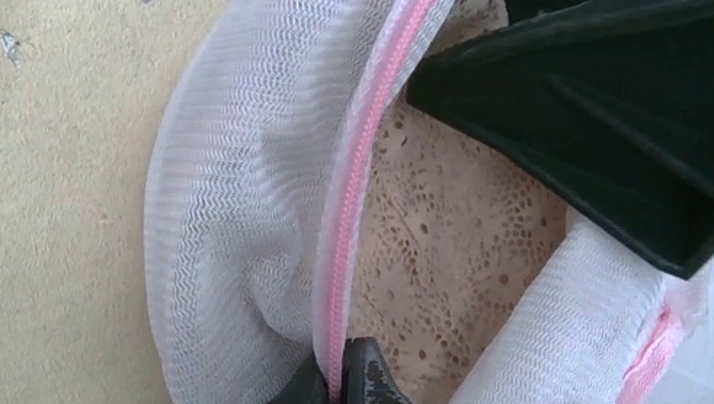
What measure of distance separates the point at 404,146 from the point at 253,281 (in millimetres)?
78

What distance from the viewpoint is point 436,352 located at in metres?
0.195

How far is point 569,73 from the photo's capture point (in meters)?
0.132

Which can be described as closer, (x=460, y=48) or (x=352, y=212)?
(x=352, y=212)

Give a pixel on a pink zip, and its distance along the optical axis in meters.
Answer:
(357, 169), 0.122 meters

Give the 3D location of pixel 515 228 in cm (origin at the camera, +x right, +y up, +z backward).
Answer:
(5.2, -0.9, -20.1)

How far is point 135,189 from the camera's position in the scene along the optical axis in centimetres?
16.9

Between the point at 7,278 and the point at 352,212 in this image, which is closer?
the point at 352,212

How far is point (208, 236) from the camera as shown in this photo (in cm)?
13.1

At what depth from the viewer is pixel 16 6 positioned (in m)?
0.158

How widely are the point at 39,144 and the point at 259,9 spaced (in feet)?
0.230

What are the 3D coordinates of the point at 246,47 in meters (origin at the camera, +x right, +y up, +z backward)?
(-0.022, 0.031, -0.131)

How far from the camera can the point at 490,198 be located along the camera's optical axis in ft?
0.648

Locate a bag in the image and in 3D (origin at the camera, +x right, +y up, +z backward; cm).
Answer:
(229, 198), at (-2.6, 0.1, -13.0)

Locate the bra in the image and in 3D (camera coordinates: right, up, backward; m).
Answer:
(454, 233), at (0.031, -0.010, -0.197)

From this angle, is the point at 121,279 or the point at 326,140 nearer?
the point at 326,140

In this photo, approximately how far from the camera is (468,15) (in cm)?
17.7

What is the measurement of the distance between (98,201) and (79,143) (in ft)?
0.050

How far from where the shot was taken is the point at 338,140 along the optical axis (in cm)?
12.8
